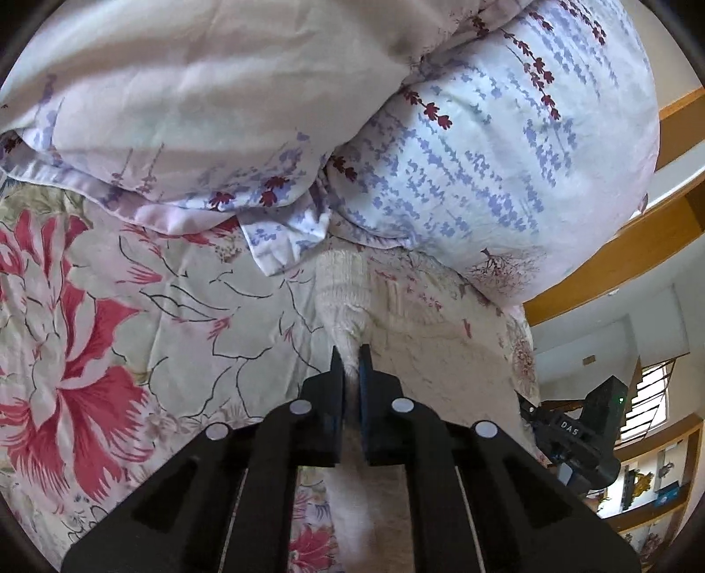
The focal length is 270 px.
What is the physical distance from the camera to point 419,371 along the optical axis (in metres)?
0.184

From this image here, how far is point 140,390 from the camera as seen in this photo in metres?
0.071

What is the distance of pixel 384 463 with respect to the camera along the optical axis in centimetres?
6.6

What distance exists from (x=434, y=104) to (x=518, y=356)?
43.8cm

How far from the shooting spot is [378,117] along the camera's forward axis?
0.141m

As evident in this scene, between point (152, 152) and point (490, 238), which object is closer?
point (152, 152)

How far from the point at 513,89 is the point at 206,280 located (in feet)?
0.678

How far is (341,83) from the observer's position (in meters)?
0.087

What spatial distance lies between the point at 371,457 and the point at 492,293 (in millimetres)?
310

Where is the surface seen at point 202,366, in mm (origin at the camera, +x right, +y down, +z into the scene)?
(-59, 31, 92)

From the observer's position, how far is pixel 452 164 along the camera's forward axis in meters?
0.151

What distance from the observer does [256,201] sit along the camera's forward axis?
0.119m

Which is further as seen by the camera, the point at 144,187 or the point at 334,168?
the point at 334,168

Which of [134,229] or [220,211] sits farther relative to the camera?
[220,211]

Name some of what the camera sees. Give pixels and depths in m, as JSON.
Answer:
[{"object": "floral bedspread", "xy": [132, 309], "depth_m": 0.079}, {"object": "cream knitted garment", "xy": [348, 291], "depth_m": 0.149}]

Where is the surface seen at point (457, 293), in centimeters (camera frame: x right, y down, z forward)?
(12.1, 0.6, 29.1)

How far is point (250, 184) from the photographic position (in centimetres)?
11.1

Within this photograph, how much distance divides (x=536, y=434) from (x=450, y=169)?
1.072ft
